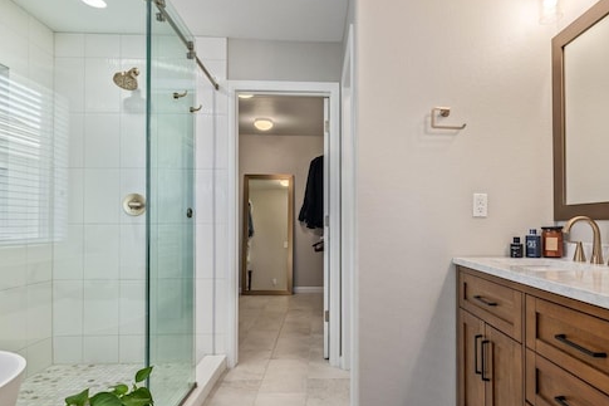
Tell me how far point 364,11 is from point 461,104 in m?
0.68

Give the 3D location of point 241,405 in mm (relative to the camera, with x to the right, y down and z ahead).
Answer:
(-370, 1219, 2119)

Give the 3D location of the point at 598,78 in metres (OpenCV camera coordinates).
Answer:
(1.31, -0.55, 1.49)

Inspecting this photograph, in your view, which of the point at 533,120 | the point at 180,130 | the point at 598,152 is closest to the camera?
the point at 598,152

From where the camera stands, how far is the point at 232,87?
2883 mm

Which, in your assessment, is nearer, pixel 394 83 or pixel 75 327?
pixel 394 83

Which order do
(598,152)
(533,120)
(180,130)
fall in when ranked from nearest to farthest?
(598,152) → (533,120) → (180,130)

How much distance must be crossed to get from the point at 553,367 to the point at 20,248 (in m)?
2.77

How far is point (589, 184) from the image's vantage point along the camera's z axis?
1516 mm

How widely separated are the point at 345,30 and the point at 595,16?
1.52 meters

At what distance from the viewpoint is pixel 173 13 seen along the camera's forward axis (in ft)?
7.00

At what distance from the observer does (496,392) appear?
1.25 metres

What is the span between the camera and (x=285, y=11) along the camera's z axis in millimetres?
2569

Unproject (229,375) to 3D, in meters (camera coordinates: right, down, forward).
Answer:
(-0.54, 1.26, 2.59)

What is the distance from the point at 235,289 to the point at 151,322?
962mm

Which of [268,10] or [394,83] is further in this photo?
[268,10]

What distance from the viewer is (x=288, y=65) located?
2922 millimetres

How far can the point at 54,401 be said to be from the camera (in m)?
1.96

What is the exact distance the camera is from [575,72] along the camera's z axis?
162 cm

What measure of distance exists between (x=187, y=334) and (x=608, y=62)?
2642 mm

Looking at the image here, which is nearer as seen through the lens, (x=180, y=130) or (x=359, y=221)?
(x=359, y=221)

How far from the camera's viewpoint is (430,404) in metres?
1.66

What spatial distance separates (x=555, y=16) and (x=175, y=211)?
232 centimetres
